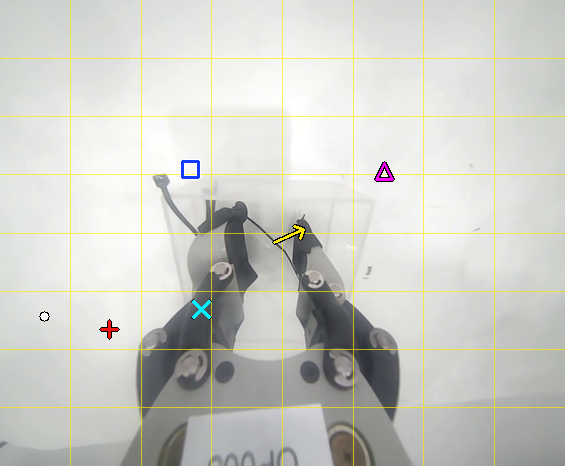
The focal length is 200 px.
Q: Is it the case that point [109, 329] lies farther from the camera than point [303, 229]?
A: Yes.
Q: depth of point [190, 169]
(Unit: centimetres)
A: About 12.3 cm.
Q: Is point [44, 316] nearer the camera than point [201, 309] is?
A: No.
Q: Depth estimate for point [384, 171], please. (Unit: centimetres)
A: About 12.4 cm.
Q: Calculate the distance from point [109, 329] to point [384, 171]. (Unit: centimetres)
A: About 26.0 cm.
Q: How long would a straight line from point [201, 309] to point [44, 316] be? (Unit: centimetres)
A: About 20.4 cm.
